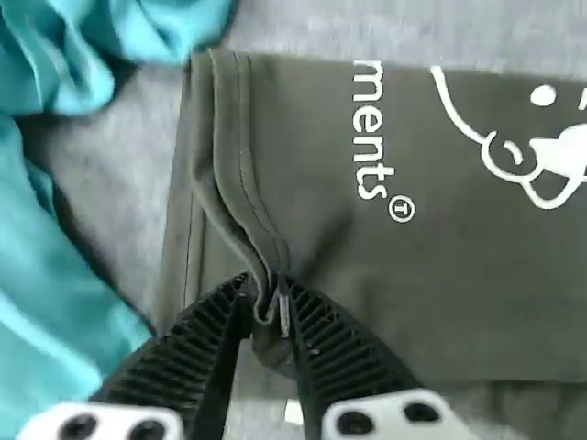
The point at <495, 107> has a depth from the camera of 184 millimeters.
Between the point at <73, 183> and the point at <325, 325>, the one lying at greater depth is the point at <73, 183>.
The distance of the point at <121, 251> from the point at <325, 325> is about 130 millimeters.
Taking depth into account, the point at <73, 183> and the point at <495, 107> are 199 millimeters apart.
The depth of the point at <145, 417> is 72 millimeters.
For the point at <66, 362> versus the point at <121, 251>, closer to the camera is the point at <66, 362>.
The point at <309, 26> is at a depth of 205 millimeters.
